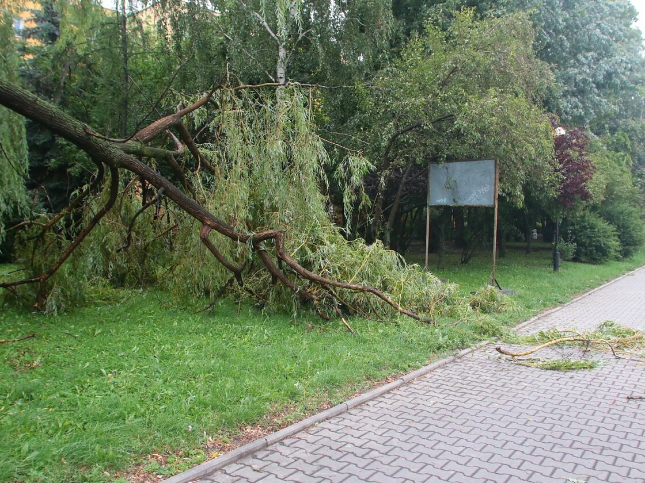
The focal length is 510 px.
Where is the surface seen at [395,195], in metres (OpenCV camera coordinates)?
(2.49, -1.56, 17.34)

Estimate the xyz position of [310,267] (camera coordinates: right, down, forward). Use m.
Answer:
(-0.21, 0.44, 8.64)

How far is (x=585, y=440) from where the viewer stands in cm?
450

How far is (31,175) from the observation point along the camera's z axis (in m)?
17.9

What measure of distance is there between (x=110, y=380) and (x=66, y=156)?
14.0 metres

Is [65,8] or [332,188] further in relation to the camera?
[332,188]

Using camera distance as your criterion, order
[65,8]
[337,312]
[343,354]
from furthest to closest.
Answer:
1. [65,8]
2. [337,312]
3. [343,354]

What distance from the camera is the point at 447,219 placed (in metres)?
21.2

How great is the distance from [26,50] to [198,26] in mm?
7858

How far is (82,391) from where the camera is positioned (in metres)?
4.95

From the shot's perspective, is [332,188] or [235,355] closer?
[235,355]

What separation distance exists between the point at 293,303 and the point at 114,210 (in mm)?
3923

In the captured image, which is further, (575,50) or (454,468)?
(575,50)

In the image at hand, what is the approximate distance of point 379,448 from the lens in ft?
14.1

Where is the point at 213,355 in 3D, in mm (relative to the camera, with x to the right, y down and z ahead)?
(-1343, 1402, 6302)

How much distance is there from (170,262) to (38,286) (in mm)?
2355

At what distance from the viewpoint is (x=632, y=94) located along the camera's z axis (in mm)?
30242

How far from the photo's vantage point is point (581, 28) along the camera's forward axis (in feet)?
69.5

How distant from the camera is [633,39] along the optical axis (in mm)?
31201

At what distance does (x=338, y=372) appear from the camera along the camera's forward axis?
589 centimetres

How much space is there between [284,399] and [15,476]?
2364mm

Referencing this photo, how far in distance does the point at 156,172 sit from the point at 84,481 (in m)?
5.25

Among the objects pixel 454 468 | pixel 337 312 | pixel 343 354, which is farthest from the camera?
pixel 337 312
